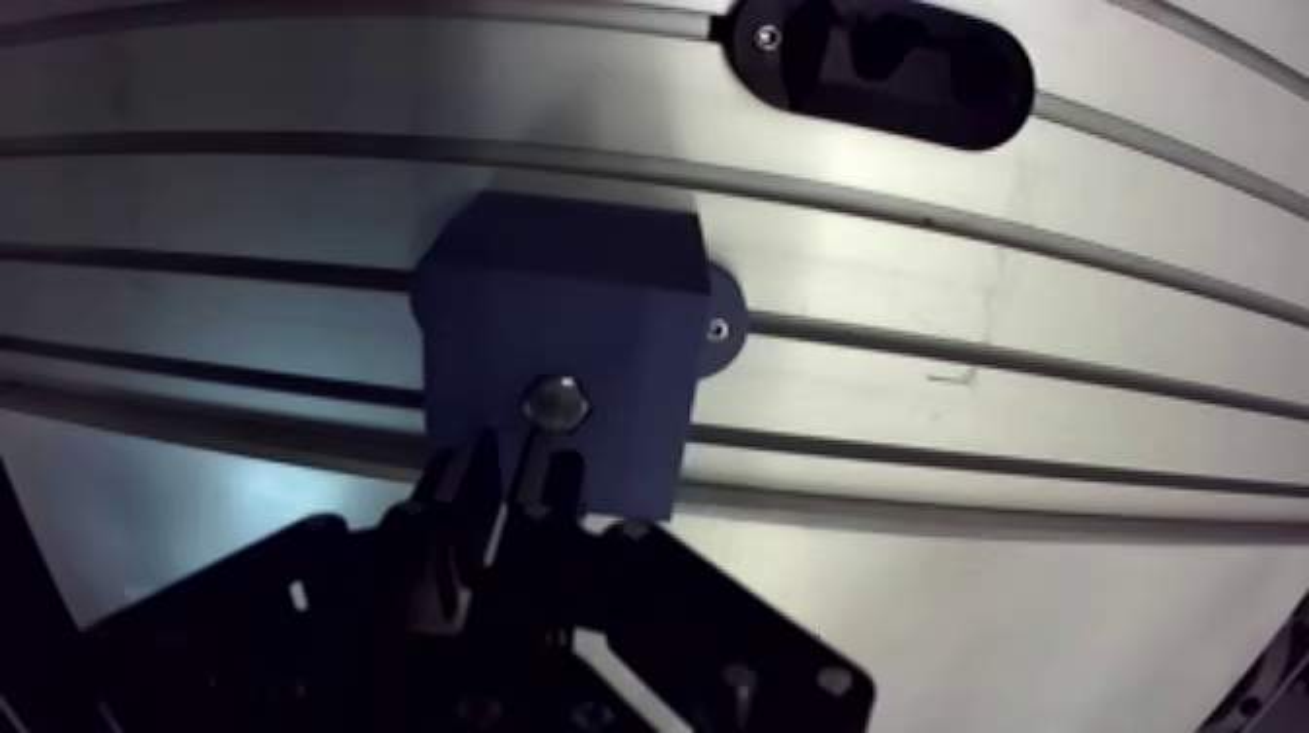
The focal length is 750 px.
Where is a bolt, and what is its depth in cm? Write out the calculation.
Position in the image: (556, 408)
Endpoints: (534, 383), (577, 425)
Apparent size = sqrt((577 - 534)**2 + (425 - 383)**2) = 60 px
Real size ~ 1.7 cm
Depth = focal length * real size / apparent size = 750 * 1.7 / 60 = 21.2 cm
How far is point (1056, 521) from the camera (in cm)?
31.0
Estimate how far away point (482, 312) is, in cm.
18.9
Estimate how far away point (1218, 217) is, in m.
0.24
